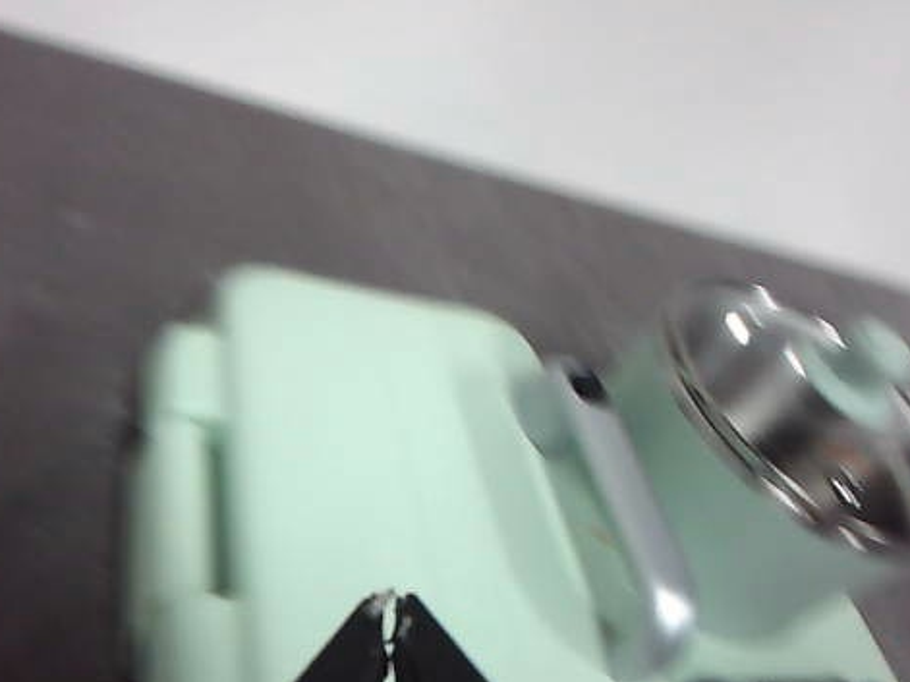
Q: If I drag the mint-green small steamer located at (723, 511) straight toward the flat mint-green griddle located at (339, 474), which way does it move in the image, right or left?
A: left
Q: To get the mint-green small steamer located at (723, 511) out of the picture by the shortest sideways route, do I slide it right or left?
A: right
